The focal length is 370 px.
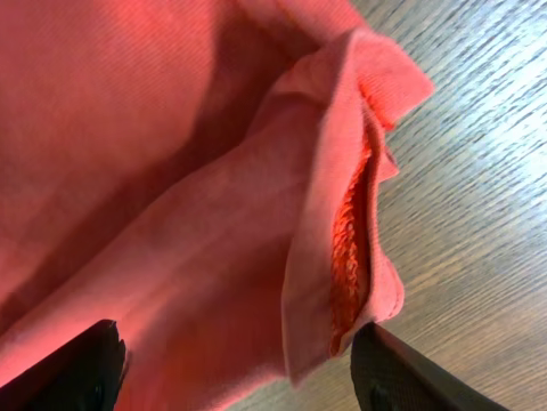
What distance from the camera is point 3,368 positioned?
5.73 inches

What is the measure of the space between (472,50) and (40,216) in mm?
136

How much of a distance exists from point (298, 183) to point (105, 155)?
58mm

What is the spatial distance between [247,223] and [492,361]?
118 mm

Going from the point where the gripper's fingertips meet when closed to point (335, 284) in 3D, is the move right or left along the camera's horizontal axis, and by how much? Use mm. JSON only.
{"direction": "right", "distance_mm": 27}

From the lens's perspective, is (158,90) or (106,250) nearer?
(158,90)

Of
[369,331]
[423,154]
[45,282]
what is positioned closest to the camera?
[369,331]

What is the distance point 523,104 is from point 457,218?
0.036 m

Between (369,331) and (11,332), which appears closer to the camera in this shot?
(369,331)

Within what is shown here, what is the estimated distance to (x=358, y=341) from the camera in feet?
0.312

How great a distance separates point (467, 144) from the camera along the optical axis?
10.9 cm

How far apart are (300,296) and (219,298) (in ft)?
0.118

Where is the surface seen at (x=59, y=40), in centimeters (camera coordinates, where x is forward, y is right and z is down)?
(9.0, -5.5, -4.3)

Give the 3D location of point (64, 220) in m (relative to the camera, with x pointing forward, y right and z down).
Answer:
(0.118, -0.070, 0.005)

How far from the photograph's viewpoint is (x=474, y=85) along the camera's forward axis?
10.1 centimetres

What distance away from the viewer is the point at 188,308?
0.440 ft

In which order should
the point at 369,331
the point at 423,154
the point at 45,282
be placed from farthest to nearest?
the point at 45,282 → the point at 423,154 → the point at 369,331

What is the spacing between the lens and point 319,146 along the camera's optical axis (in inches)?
3.68

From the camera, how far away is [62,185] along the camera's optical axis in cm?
11.1

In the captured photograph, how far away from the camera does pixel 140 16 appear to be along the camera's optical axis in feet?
0.289

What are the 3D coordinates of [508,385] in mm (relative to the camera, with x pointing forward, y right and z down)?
(163, 97, 75)

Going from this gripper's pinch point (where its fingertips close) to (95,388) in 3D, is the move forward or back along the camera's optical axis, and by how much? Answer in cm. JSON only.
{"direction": "back", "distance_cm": 1.8}

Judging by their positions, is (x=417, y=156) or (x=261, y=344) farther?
(x=261, y=344)

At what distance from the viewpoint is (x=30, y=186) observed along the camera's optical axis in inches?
4.36

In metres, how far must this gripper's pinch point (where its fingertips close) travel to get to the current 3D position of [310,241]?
0.033

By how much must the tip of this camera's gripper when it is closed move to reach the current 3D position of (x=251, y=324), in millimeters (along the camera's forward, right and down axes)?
(40, 2, 9)

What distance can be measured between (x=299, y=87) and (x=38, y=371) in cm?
8.3
